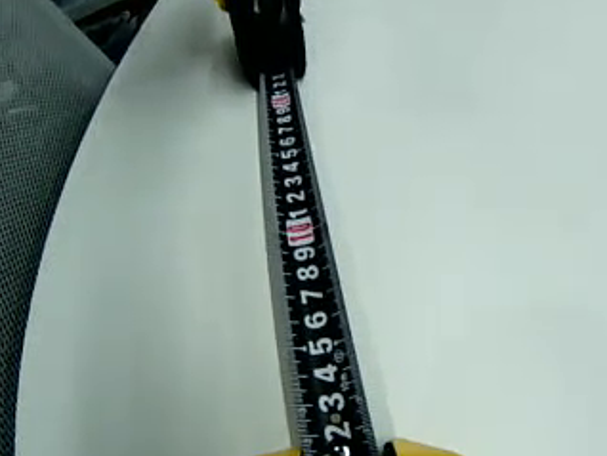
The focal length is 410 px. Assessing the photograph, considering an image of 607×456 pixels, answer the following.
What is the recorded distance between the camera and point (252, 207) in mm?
194

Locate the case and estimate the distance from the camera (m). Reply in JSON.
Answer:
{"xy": [264, 23], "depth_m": 0.225}

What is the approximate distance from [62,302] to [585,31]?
18.35 inches

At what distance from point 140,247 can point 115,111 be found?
153 millimetres

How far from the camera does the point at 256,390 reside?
0.139 m

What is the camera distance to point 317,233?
162 mm

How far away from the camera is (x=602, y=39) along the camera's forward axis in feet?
0.907

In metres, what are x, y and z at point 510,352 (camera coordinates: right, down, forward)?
(0.076, 0.046, 0.130)

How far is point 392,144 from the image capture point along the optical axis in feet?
0.681

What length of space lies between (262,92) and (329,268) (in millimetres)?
136

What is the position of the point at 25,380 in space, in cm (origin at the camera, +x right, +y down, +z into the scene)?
(-14.0, 7.0, 15.4)

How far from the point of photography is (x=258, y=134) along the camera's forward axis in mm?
222

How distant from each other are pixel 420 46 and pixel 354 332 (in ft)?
0.746

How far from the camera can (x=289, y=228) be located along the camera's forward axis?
0.167 m

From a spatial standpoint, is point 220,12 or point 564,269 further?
point 220,12

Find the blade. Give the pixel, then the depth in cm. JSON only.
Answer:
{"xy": [300, 247], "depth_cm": 15.9}

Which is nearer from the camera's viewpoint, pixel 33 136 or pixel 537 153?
pixel 537 153

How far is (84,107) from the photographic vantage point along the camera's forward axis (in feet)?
1.031

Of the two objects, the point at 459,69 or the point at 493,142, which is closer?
the point at 493,142
